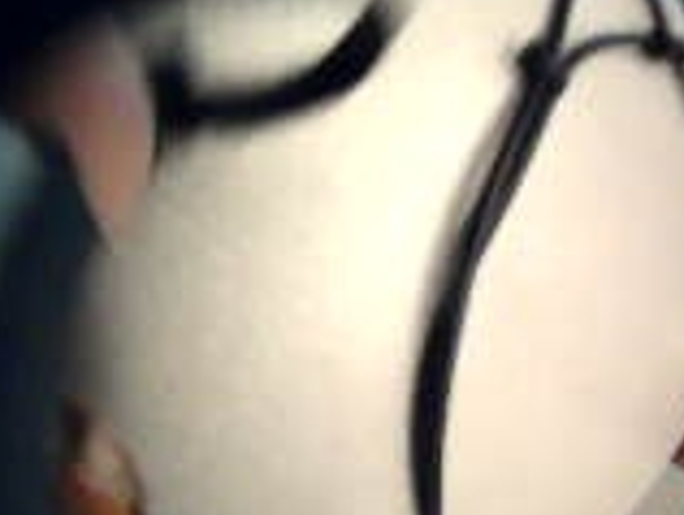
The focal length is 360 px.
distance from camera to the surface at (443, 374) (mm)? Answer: 94 mm.
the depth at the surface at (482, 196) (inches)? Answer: 3.4 in.
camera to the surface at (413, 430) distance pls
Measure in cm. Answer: 10.5 cm.
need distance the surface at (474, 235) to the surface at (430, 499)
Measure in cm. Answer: 9.2 cm.
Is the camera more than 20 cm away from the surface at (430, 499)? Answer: No.
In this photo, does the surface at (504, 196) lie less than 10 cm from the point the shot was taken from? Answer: Yes.
